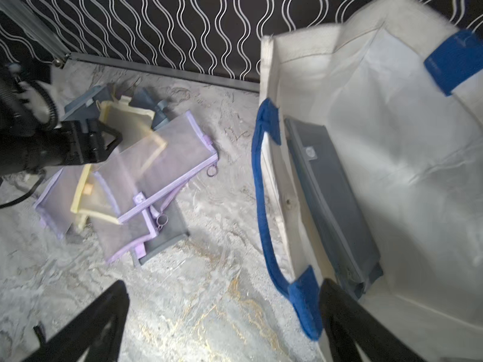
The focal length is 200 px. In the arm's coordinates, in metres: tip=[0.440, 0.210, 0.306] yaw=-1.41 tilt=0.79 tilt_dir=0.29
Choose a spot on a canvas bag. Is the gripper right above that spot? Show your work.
Canvas bag: at (430, 156)
Going straight down, the gripper lands at: (248, 261)
Gap right in the picture ≈ 0.208 m
Gap up in the picture ≈ 0.110 m
Picture right, in the arm's axes = (cos(yaw), sin(yaw)) = (cos(-1.41), sin(-1.41)) = (0.160, -0.987)
Picture up, in the arm's axes = (-sin(yaw), cos(yaw)) = (0.987, 0.160)
Move = gap right × picture right + gap up × picture up = 0.208 × (0.160, -0.987) + 0.110 × (0.987, 0.160) = (0.142, -0.188) m
Target = tip + move = (0.440, 0.210) + (0.142, -0.188) = (0.582, 0.022) m
Distance to move = √(0.142² + (-0.188)²) = 0.236 m
Lined up (within 0.02 m)? 0.236 ≥ 0.02, so no
